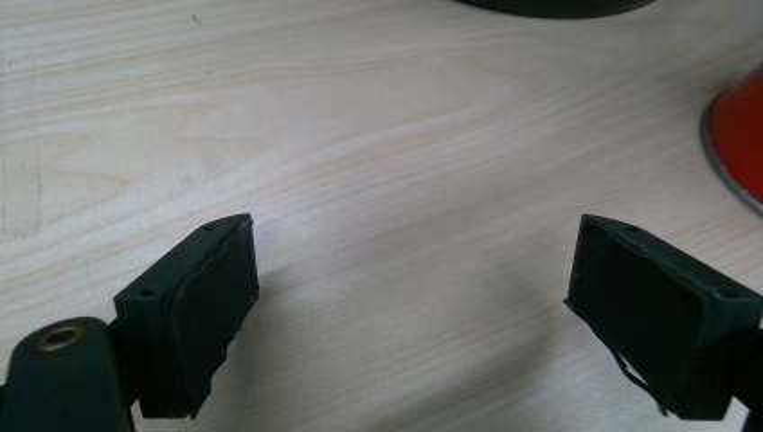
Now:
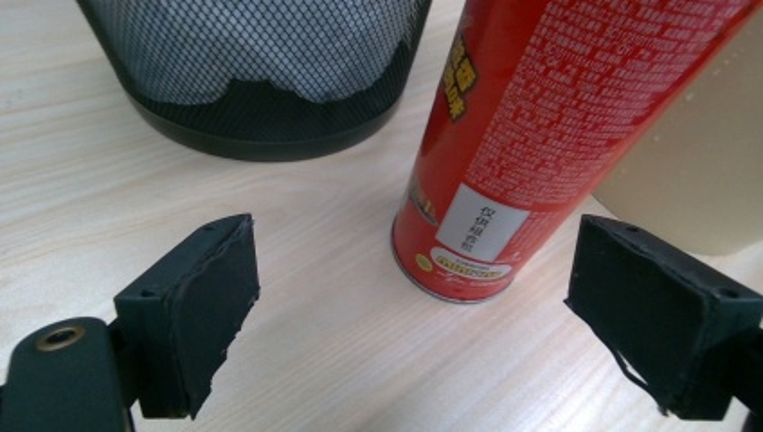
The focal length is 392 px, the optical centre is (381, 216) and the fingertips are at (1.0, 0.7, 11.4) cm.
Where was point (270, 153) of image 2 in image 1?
[518, 5]
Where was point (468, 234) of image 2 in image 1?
out of view
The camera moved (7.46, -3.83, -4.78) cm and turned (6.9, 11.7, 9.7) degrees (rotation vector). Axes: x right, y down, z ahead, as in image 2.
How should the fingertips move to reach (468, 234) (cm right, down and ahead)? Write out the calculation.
Match in image 1: out of view, so can't triangulate
Depth by eye ≈ 15.0 cm
Right of the camera = (x − centre x) × depth ÷ focal length = (468 − 381) × 15.0 ÷ 392 = 3.3 cm
Down from the camera = (y − centre y) × depth ÷ focal length = (234 − 216) × 15.0 ÷ 392 = 0.7 cm
From the fingertips = (right, down, depth) − fingertips = (3.3, 0.7, 15.0) − (1.0, 0.7, 11.4) = (2.3, 0.0, 3.6) cm
Between the fingers? no
